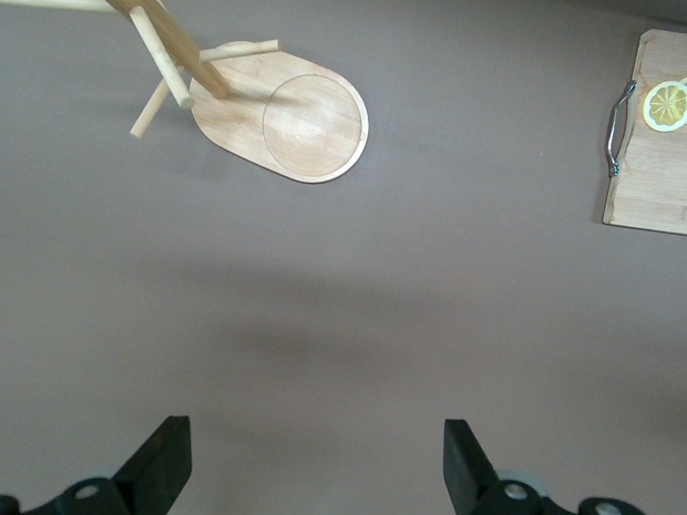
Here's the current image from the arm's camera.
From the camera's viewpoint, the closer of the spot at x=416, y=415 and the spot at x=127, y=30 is the spot at x=127, y=30.
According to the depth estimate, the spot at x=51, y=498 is 23.1 in from the camera.
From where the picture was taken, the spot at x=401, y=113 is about 20.8 in away.
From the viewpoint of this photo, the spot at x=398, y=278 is 22.0 in away.
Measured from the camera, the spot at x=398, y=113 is 20.8 in away.
